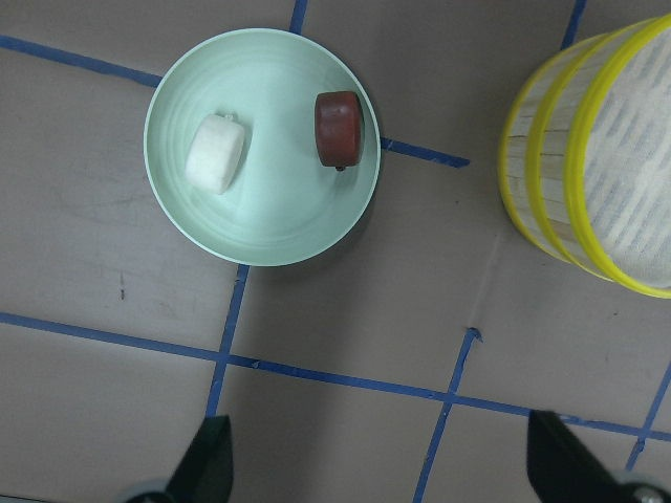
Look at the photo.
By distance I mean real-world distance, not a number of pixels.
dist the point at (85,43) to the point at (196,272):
0.216 m
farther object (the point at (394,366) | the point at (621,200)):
The point at (394,366)
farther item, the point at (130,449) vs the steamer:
The point at (130,449)
